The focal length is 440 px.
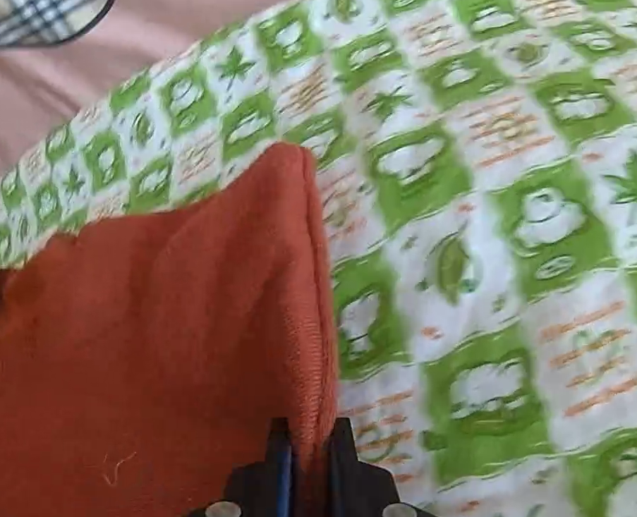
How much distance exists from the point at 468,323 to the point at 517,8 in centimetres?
19.5

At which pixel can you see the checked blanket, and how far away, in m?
(594, 277), 0.128 m

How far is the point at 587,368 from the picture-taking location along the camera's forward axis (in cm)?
11.7

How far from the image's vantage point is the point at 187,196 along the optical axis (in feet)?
0.833

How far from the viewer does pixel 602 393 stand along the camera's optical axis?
11.0cm

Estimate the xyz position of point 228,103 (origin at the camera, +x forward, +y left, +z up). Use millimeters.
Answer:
(268, 57, 103)

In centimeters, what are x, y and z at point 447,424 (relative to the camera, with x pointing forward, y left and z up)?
(13.2, -4.3, -5.4)

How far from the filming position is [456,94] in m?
0.188

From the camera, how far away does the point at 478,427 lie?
0.126 m

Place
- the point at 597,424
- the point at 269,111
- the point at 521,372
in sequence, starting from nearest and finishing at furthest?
the point at 597,424 → the point at 521,372 → the point at 269,111

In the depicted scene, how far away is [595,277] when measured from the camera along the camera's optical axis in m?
0.127

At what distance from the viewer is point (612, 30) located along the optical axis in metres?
0.172

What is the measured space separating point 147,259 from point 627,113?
0.766ft

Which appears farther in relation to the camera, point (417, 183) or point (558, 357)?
point (417, 183)

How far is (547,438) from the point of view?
0.113 meters

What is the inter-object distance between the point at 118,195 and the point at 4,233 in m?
0.171

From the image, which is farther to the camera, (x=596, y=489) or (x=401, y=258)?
(x=401, y=258)

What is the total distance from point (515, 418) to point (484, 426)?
1.0 cm
